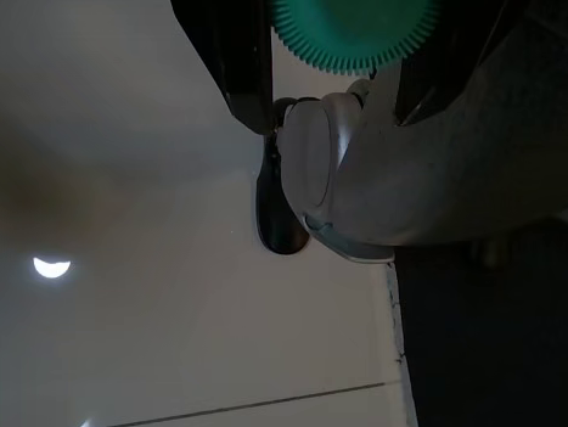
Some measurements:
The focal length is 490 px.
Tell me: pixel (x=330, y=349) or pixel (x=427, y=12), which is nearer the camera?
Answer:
Going with pixel (x=427, y=12).
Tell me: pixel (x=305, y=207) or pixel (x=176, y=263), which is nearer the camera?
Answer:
Going with pixel (x=305, y=207).
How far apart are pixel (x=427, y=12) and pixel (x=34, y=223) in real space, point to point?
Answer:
I get 54.5 centimeters.
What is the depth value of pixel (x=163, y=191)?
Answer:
Approximately 55.0 centimeters.
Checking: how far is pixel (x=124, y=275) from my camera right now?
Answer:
About 54.2 centimeters from the camera.
